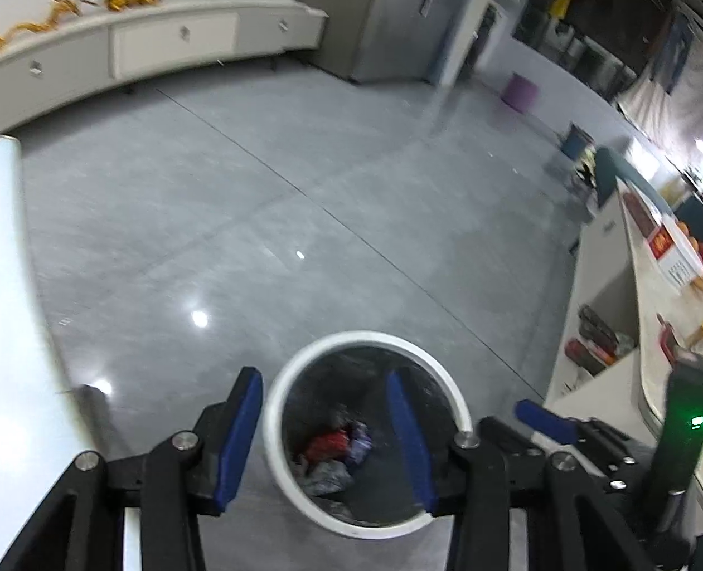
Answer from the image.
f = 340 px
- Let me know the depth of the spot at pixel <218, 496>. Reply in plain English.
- Along the camera's viewing axis, the spot at pixel <218, 496> is 2.8 inches out.
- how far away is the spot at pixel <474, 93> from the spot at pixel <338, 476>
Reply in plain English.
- From the spot at pixel <338, 476> to the spot at pixel <474, 93> it is 123.7 inches.
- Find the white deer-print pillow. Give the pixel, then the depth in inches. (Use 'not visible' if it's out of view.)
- not visible
